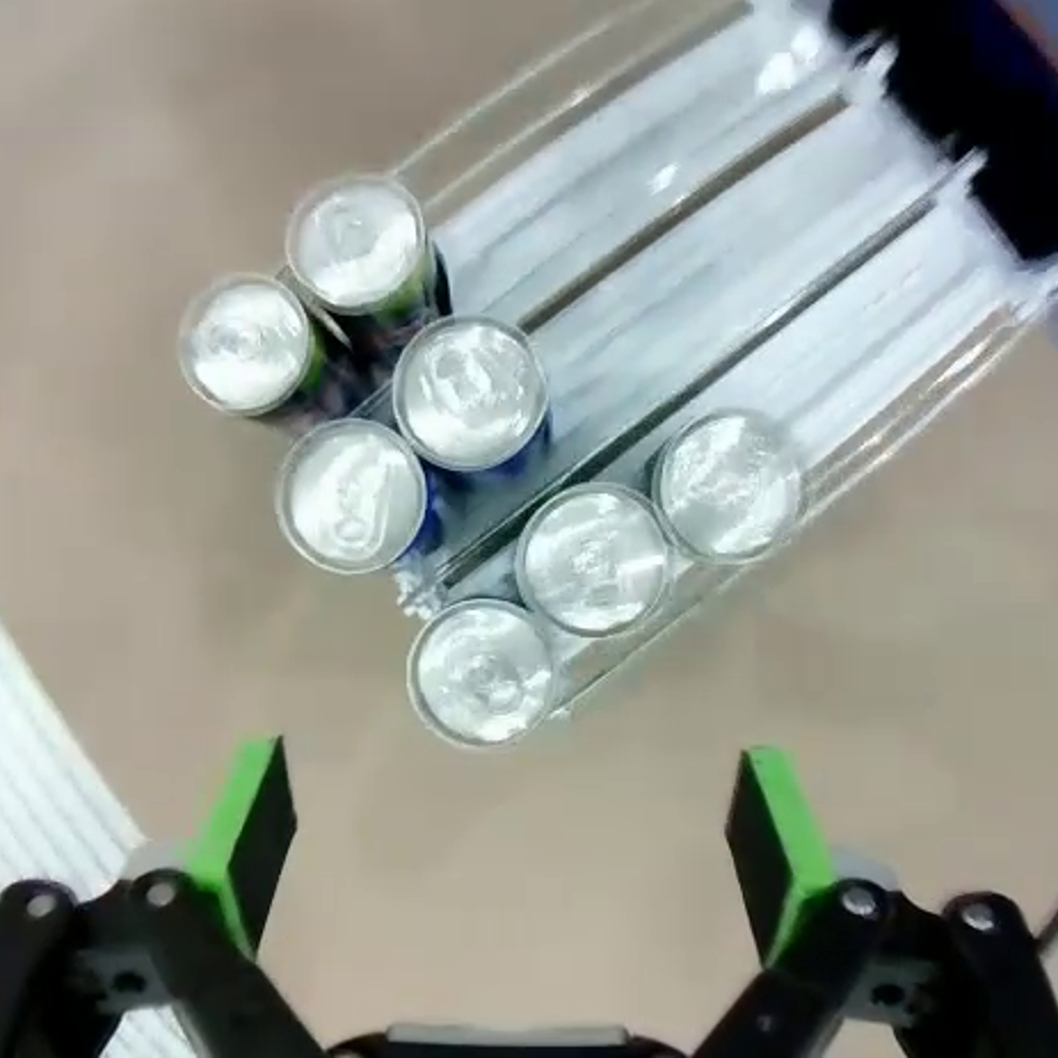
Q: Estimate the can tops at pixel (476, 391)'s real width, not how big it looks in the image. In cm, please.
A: 5.2 cm
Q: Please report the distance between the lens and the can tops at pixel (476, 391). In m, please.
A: 0.270 m
